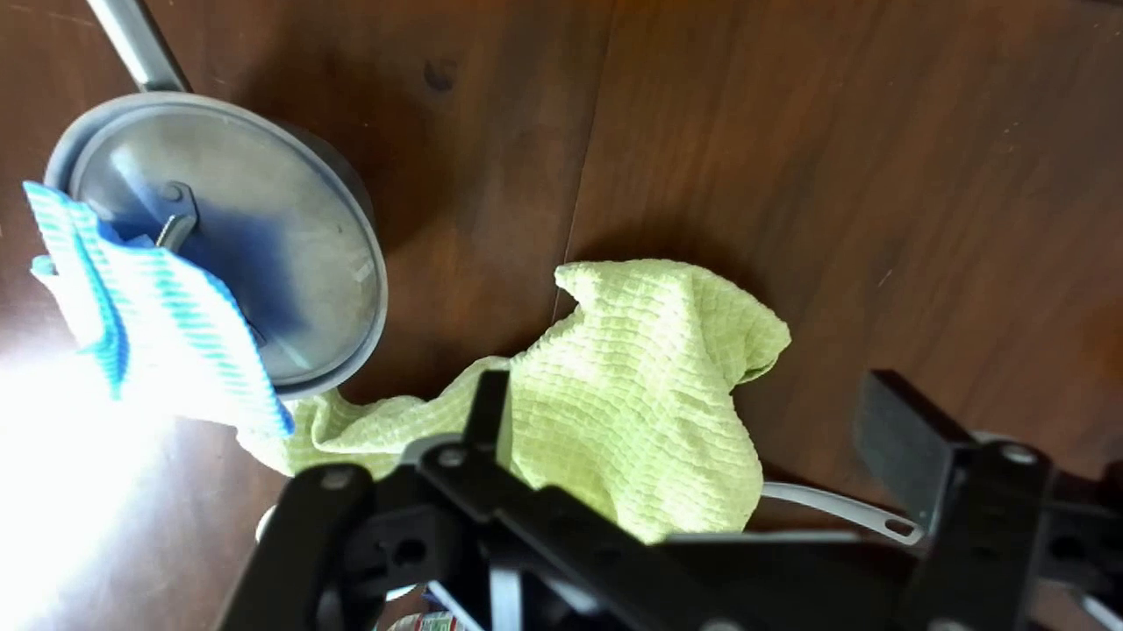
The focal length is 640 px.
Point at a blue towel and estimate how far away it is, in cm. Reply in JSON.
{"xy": [150, 309], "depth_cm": 33.2}
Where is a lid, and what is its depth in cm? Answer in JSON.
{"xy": [282, 235], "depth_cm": 36.0}
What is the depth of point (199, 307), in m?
0.309
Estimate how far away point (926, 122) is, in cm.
39.7
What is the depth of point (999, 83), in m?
0.384
